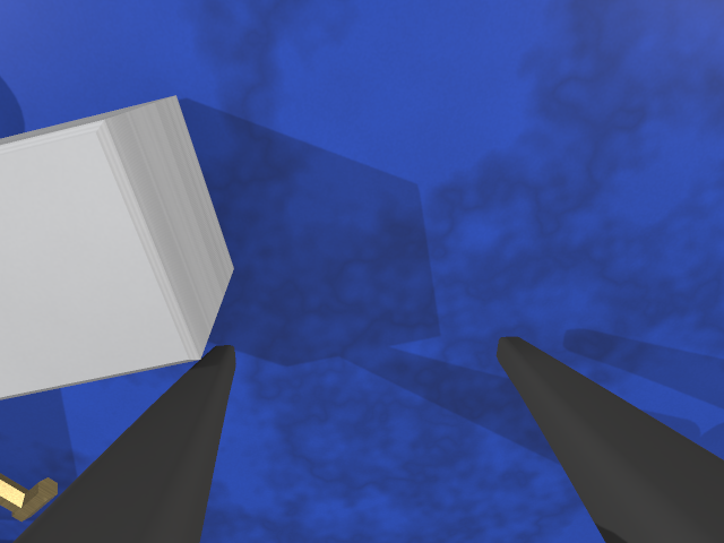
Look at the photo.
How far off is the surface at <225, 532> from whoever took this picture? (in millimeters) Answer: 178 millimeters
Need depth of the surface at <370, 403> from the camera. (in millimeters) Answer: 158 millimeters
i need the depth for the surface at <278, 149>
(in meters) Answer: 0.122 meters
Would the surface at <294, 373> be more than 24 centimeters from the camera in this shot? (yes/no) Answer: No
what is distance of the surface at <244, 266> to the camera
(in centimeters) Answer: 13.4 centimeters
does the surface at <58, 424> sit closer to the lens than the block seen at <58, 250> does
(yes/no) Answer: No
